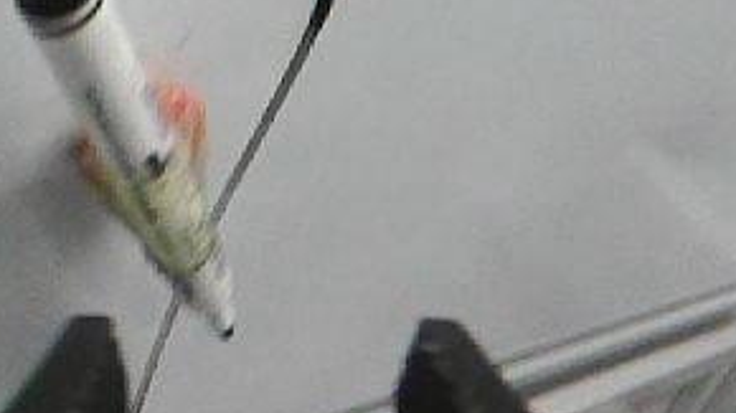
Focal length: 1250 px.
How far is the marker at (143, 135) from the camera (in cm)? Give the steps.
True size: about 1.5 cm
Edge pixels: (99, 157), (168, 123)
Size in the image = sqrt((168 - 99)^2 + (157 - 123)^2) = 77 px
Distance = focal length * true size / size in the image = 1250 * 1.5 / 77 = 24.4 cm
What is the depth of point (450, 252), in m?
0.42
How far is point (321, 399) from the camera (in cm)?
42.5
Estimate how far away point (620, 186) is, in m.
0.47
